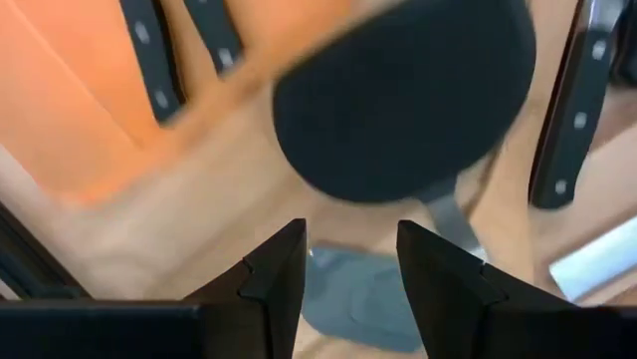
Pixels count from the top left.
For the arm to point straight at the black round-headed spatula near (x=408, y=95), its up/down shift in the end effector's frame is 0.041 m up.
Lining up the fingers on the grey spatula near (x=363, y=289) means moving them 0.019 m to the right and 0.086 m down.
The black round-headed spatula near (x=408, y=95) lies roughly 0.088 m from the fingertips.
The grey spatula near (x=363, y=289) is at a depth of 0.217 m.
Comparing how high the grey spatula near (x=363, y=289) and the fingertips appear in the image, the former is lower.
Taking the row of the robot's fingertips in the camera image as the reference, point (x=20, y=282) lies below it.
